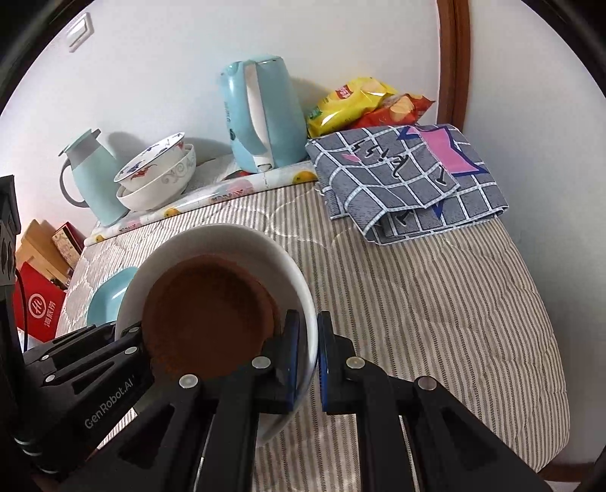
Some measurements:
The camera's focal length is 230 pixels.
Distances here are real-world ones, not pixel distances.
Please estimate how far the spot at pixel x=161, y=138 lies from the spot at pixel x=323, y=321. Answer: 57.5 centimeters.
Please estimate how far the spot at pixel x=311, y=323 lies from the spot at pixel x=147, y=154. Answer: 56.7 centimeters.
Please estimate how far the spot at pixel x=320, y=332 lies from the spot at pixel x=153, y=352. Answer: 8.6 centimeters.
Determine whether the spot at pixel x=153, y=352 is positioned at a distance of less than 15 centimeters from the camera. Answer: Yes.
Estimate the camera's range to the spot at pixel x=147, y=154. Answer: 41.7 centimeters.
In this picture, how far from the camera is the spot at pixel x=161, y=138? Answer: 42.5 centimeters.
